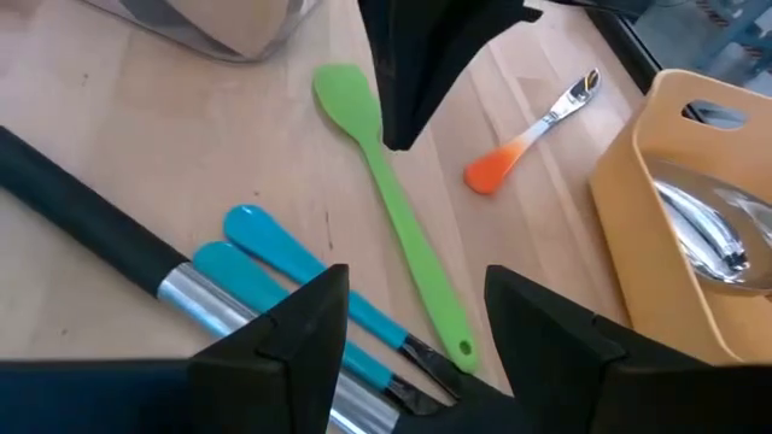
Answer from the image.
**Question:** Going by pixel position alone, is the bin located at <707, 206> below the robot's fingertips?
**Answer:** no

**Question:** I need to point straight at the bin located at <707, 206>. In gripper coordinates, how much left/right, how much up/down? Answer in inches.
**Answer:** right 7.1 inches / down 0.8 inches

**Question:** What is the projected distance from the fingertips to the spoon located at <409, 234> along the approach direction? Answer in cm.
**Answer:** about 9.8 centimetres

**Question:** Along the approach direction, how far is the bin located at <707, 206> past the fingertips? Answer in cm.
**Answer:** about 12.3 centimetres

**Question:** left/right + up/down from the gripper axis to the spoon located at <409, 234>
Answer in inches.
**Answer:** right 0.1 inches / down 1.1 inches

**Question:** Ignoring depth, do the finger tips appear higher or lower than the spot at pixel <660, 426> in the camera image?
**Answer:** higher

